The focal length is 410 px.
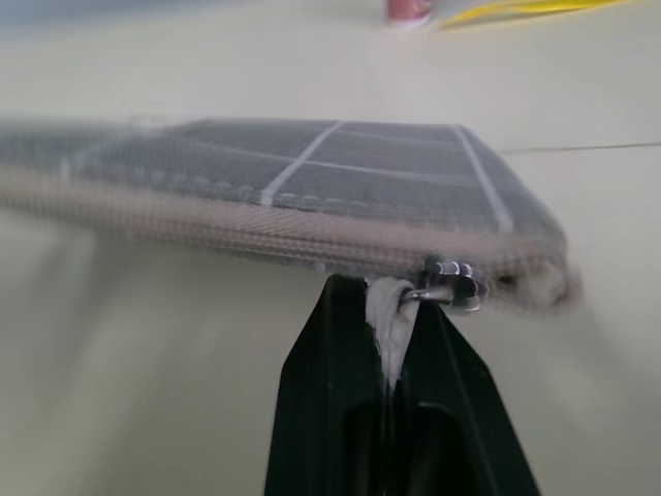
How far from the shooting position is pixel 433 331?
0.066 metres

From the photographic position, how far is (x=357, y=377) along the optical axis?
0.058 metres

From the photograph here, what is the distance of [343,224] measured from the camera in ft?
0.250

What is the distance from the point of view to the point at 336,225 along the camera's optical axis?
0.076m

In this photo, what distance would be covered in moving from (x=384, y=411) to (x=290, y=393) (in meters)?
0.014

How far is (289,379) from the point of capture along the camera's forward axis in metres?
0.062

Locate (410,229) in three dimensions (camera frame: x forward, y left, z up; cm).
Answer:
(7.7, -1.6, 0.3)

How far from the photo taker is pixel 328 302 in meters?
0.069

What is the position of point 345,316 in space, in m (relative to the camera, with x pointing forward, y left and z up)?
(0.067, -0.003, -0.011)

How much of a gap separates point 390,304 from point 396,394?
0.016 metres

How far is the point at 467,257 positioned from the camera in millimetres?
74

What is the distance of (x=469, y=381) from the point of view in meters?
0.061

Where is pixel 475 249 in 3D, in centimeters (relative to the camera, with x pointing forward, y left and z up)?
(7.5, -2.8, -0.1)

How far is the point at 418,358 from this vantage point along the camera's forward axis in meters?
0.062
